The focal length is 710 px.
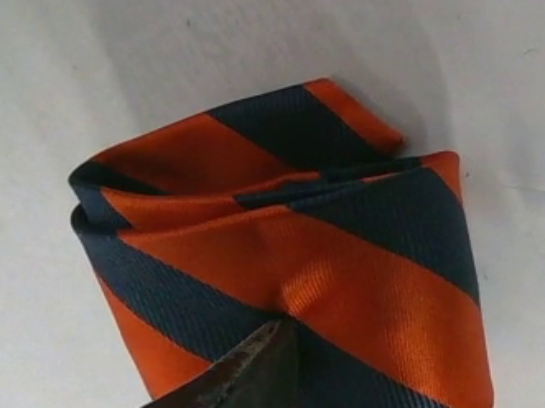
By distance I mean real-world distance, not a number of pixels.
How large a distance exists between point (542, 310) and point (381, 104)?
0.066 metres

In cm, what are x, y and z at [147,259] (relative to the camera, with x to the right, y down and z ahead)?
(-2.4, 1.1, 15.3)

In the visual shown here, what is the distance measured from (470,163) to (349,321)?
52 mm

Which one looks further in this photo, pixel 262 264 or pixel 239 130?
pixel 239 130

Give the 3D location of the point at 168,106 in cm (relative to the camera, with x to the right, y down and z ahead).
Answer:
(-2.7, -2.6, 20.6)

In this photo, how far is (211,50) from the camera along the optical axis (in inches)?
7.58

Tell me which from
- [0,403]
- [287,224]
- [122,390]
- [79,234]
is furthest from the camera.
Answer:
[0,403]

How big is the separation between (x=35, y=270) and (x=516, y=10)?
0.184 metres

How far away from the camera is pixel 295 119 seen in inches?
6.91

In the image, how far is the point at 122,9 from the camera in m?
0.203

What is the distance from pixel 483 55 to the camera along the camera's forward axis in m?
0.155

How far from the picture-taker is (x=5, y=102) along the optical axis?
0.238 meters

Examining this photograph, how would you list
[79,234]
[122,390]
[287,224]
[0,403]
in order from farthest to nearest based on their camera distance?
[0,403] > [122,390] > [79,234] > [287,224]

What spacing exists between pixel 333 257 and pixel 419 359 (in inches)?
1.07

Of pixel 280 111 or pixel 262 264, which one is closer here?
pixel 262 264

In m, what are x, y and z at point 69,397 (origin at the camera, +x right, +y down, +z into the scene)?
(-0.072, 0.071, 0.278)

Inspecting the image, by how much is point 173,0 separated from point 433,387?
11.8 cm

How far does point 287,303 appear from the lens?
14.4cm

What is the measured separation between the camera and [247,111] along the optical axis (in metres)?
0.179

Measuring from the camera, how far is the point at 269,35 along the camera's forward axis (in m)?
0.182

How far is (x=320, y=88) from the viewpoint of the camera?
175 millimetres

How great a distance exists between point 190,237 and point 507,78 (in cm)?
7.7

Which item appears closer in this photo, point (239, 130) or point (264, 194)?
point (264, 194)
